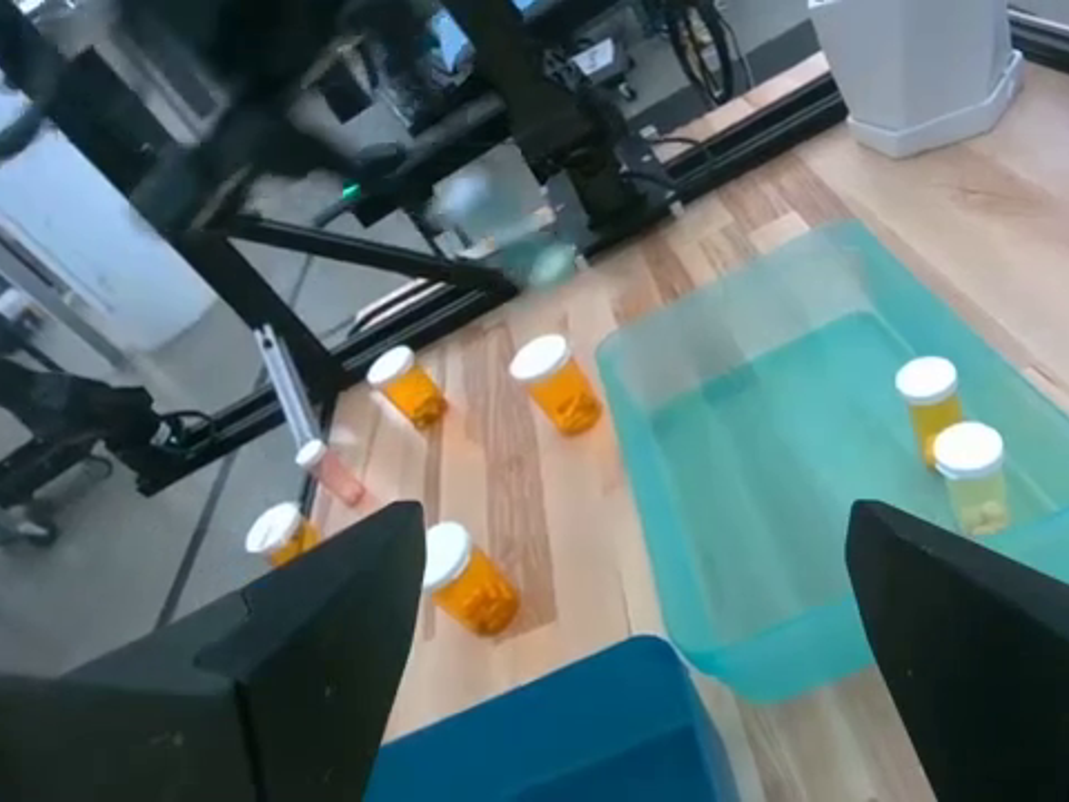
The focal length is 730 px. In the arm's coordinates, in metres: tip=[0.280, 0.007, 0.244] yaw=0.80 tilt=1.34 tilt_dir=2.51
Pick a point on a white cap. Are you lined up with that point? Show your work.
White cap: at (969, 442)
Going straight down, the gripper lands: below the image
Gap right in the image ≈ 0.087 m
Gap up in the image ≈ 0.166 m
Image right, in the arm's axes = (cos(yaw), sin(yaw)) = (cos(0.80), sin(0.80)) = (0.697, 0.717)
Image up, in the arm's axes = (-sin(yaw), cos(yaw)) = (-0.717, 0.697)
Move = gap right * image right + gap up * image up = 0.087 * (0.697, 0.717) + 0.166 * (-0.717, 0.697) = (-0.058, 0.178) m
New position = tip + move = (0.280, 0.007) + (-0.058, 0.178) = (0.222, 0.185) m
Distance to move = sqrt((-0.058)^2 + 0.178^2) = 0.187 m
Lined up (within 0.02 m)? 0.187 >= 0.02, so no
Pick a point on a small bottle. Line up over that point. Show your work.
Small bottle: at (471, 589)
Going straight down, the gripper lands: below the image
Gap right in the image ≈ -0.186 m
Gap up in the image ≈ 0.210 m
Image right, in the arm's axes = (cos(yaw), sin(yaw)) = (cos(0.80), sin(0.80)) = (0.697, 0.717)
Image up, in the arm's axes = (-sin(yaw), cos(yaw)) = (-0.717, 0.697)
Move = gap right * image right + gap up * image up = -0.186 * (0.697, 0.717) + 0.210 * (-0.717, 0.697) = (-0.280, 0.013) m
New position = tip + move = (0.280, 0.007) + (-0.280, 0.013) = (0.000, 0.020) m
Distance to move = sqrt((-0.280)^2 + 0.013^2) = 0.280 m
Lined up before the move (within 0.02 m)? 0.280 >= 0.02, so no
